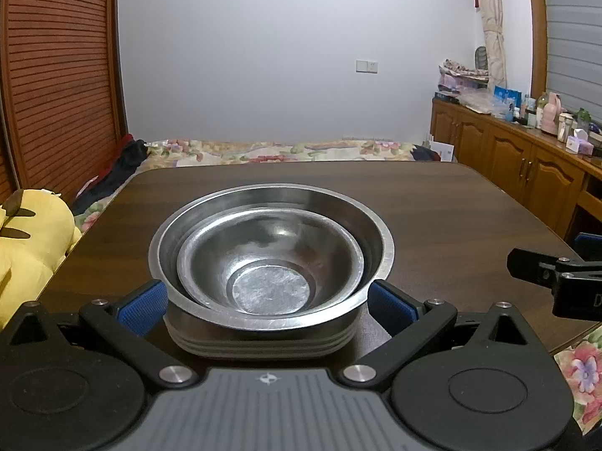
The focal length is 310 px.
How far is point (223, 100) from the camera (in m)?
2.034
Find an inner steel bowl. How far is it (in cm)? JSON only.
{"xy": [258, 261], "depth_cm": 25.3}
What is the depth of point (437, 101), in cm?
194.5
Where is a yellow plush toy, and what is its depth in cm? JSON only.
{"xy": [9, 259], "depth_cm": 44.2}
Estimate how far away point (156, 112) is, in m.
2.050
